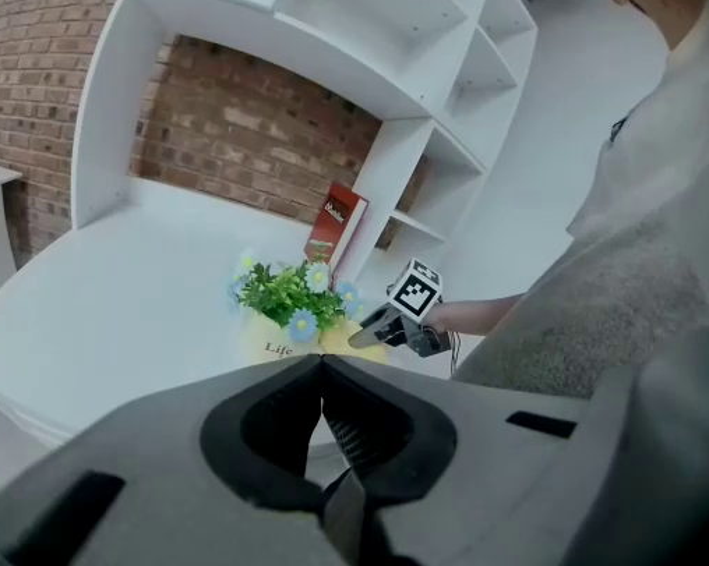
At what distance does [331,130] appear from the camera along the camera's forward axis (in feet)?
1.935

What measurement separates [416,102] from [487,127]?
384 mm

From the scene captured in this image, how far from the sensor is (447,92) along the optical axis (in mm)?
377

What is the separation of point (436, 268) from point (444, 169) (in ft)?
1.196

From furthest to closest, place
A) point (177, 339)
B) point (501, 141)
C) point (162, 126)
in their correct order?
point (501, 141)
point (162, 126)
point (177, 339)

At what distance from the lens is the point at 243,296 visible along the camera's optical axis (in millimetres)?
238

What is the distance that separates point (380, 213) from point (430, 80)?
0.393 meters

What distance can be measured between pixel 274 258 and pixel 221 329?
301mm

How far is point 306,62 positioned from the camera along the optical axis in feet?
1.065

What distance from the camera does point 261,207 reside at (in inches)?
25.67

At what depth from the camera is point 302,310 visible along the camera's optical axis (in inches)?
9.44

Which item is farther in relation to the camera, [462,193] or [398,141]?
[462,193]

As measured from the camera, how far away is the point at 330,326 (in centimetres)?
27.8

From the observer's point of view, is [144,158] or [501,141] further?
[501,141]

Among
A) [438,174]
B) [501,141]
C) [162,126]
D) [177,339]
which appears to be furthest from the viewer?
[438,174]

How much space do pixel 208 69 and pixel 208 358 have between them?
2.466ft

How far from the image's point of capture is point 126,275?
0.248m

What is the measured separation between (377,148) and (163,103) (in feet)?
2.237

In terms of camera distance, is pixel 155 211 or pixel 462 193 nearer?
pixel 155 211

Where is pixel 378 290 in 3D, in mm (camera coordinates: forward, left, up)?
(711, -81, -26)

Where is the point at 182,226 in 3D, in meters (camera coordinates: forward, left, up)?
(0.447, 0.469, 0.144)

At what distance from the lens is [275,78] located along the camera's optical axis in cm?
42.3

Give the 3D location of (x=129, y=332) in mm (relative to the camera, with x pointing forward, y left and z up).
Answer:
(196, 305, -84)
